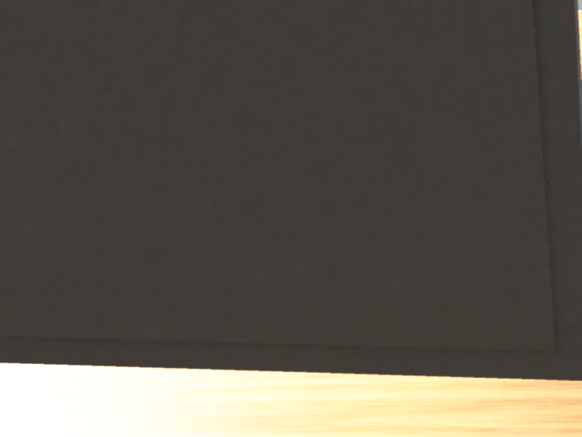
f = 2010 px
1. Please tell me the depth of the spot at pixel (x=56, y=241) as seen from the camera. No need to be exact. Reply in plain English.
Approximately 20 inches.
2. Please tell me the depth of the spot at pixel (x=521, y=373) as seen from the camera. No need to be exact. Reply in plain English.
Approximately 20 inches.
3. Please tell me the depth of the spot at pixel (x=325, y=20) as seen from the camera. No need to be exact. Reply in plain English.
Approximately 18 inches.
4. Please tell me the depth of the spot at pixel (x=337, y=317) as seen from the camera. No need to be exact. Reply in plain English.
Approximately 20 inches.
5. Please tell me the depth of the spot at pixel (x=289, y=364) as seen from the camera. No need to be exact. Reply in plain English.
Approximately 21 inches.
